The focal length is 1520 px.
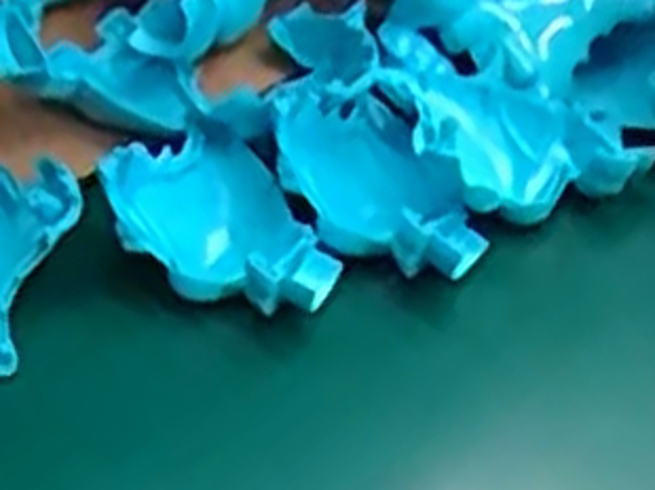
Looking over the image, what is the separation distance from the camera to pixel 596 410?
0.473 m

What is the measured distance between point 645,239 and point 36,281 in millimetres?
175

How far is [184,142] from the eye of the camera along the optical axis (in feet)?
1.431

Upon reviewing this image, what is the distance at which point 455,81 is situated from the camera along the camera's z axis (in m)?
0.456

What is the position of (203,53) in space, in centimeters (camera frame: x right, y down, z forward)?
(-3.7, -5.7, 46.7)

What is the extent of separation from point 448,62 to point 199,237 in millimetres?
96

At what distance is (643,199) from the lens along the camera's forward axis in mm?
439

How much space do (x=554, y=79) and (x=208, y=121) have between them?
103mm

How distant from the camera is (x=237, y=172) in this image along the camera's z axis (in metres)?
0.443

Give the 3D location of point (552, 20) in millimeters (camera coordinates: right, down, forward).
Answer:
(67, -67, 459)

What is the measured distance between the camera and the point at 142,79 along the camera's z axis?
1.586ft

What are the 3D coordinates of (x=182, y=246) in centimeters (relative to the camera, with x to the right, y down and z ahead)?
(-3.9, 0.1, 41.9)

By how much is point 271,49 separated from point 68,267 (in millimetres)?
108

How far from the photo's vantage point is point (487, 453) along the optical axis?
19.26 inches

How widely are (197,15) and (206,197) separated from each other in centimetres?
5.8

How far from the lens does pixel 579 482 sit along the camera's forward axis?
495 mm

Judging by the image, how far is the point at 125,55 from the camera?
0.479 metres
